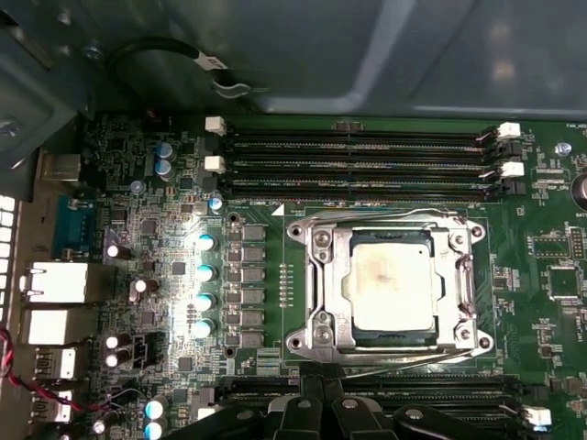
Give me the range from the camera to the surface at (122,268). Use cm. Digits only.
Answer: 18.1
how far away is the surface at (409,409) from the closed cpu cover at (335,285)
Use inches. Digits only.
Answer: 3.0
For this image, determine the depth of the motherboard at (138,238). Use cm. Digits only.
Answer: 18.3
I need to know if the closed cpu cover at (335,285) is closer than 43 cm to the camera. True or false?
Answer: true
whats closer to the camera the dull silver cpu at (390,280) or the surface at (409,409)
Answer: surface at (409,409)
